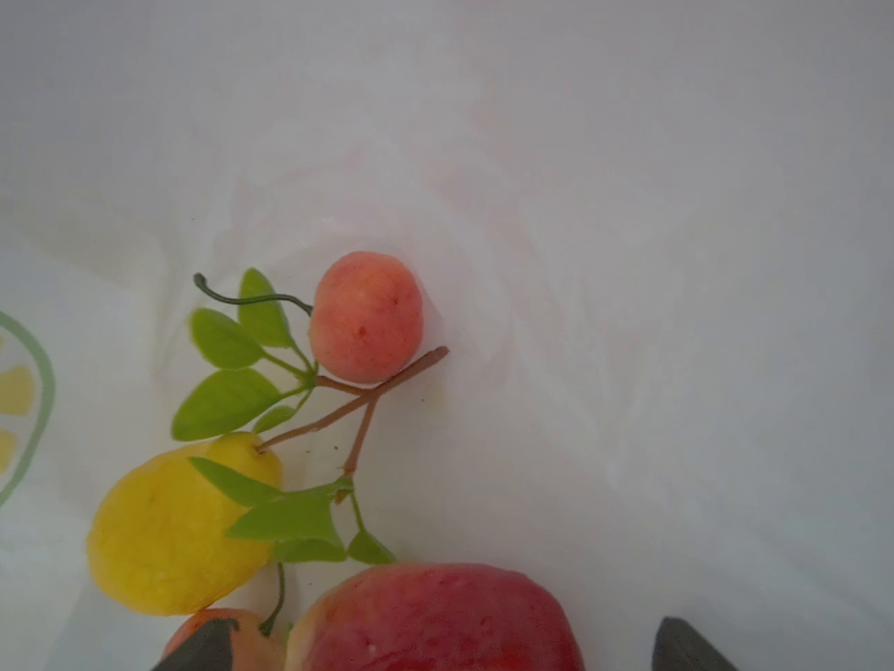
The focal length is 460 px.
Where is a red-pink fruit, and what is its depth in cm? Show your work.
Pixel: (367, 325)
Opposite edges: (314, 308), (422, 328)
Apparent size = sqrt((422 - 314)**2 + (328 - 308)**2) = 110 px
Real size ~ 3.5 cm
Distance = focal length * real size / apparent size = 460 * 3.5 / 110 = 14.6 cm
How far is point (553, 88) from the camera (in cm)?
17.0
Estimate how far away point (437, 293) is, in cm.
17.0
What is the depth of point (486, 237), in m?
0.166
